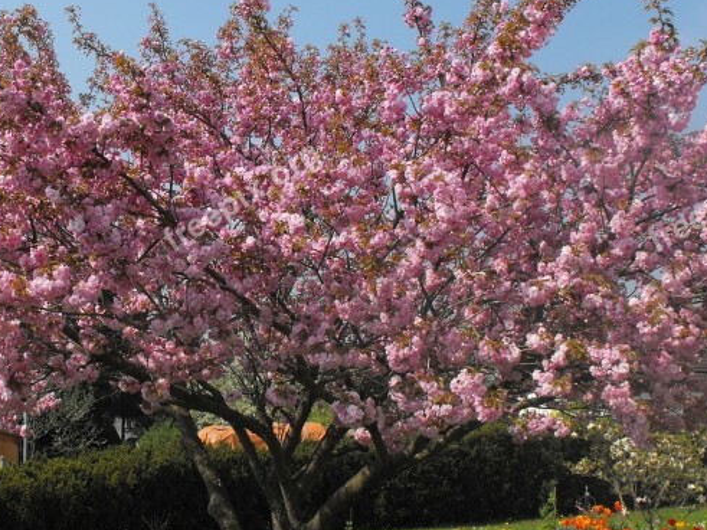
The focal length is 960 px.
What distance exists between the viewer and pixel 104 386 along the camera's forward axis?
76.2 feet

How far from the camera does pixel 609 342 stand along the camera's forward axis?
4.78 m

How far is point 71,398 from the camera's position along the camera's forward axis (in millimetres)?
18887

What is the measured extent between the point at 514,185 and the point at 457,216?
0.36 meters

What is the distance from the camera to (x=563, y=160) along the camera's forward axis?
17.6 ft

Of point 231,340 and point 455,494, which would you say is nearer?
point 231,340

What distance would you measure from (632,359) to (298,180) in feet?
6.32

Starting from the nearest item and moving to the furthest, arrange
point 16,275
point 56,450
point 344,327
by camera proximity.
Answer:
point 16,275 < point 344,327 < point 56,450

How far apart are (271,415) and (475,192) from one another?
261 centimetres

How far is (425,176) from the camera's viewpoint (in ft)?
16.6

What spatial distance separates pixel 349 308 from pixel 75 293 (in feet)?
4.60

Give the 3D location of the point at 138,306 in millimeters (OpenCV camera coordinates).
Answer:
(-1249, 239, 5493)

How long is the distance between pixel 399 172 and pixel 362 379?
4.57 ft

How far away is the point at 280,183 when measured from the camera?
5.22 meters

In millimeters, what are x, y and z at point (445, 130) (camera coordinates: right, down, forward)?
(523, -771, 5517)

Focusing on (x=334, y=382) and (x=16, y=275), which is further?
(x=334, y=382)

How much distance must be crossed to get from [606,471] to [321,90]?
22.8 feet

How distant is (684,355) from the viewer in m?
5.01

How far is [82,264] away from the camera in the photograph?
477cm

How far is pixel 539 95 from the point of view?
5163 millimetres

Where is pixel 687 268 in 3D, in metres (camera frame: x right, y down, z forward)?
(1.72, 0.02, 5.09)

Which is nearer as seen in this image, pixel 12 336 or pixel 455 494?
pixel 12 336

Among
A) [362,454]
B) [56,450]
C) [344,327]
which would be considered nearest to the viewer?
[344,327]
